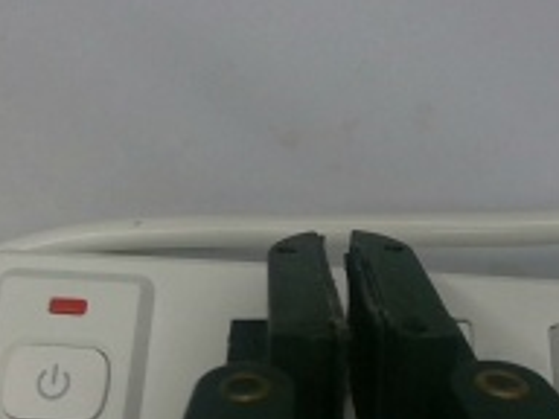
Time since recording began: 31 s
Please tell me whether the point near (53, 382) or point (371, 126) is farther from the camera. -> Point (371, 126)
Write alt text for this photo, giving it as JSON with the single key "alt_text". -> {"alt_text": "Close-up of dark gripper fingers over a white device with a power button, beside a white cable on a pale surface"}
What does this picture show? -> A dark two-fingered gripper is held over a white device with a power symbol and a red indicator, with a white cable running behind it against a pale surface.
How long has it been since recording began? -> It has been 31 seconds since recording began.
